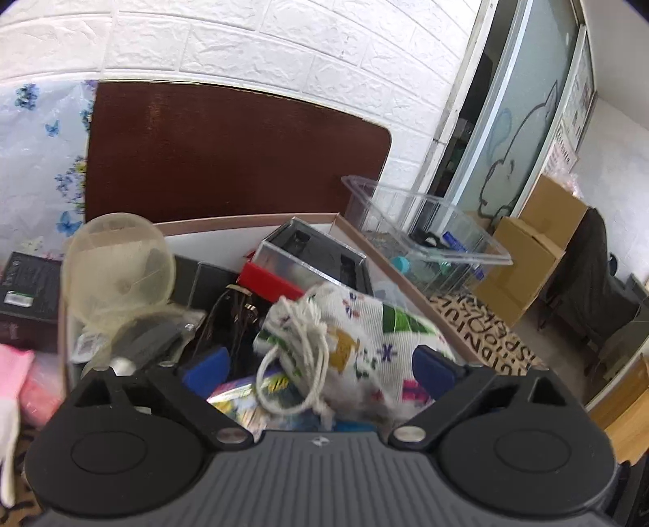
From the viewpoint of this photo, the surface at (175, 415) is 6.9 centimetres away.
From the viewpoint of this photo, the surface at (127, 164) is 29.9 centimetres away.
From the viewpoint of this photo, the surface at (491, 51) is 55.4 centimetres away.
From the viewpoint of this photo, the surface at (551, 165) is 120.7 centimetres away.
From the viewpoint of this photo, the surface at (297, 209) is 50.0 centimetres away.
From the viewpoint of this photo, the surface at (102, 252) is 18.7 centimetres away.
